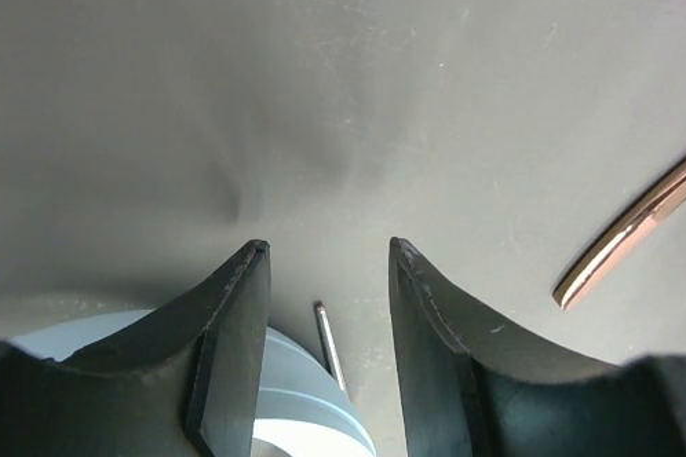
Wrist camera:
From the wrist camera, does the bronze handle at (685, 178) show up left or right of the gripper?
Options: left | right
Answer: right
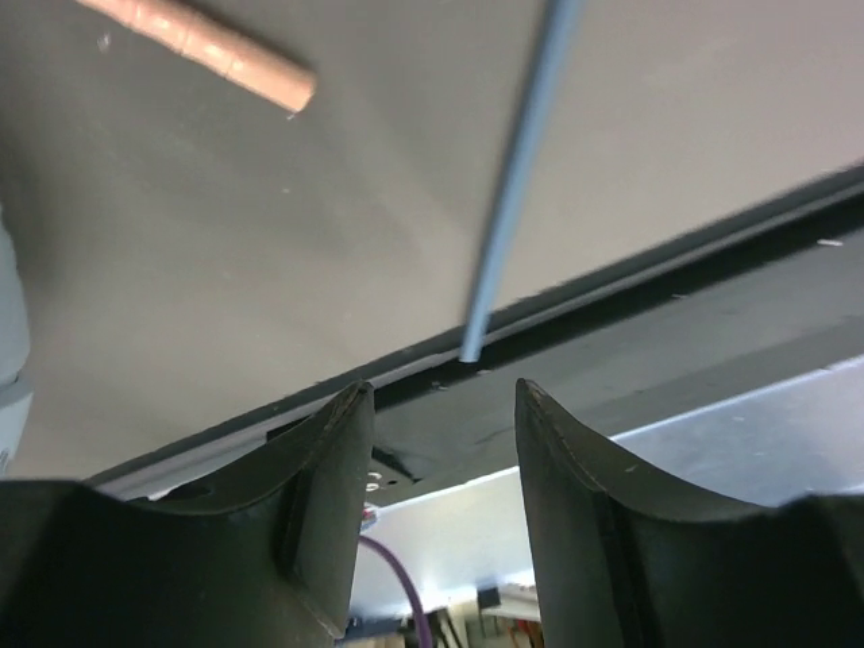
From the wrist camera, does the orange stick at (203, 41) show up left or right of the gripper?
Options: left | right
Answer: left
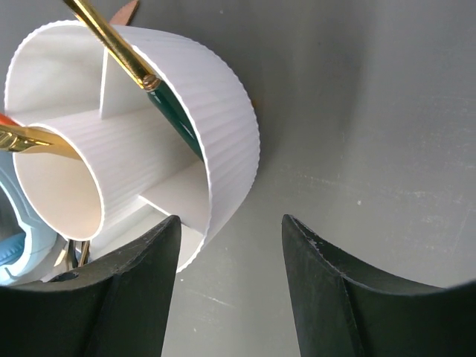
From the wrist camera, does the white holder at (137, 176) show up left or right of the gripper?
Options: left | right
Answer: left
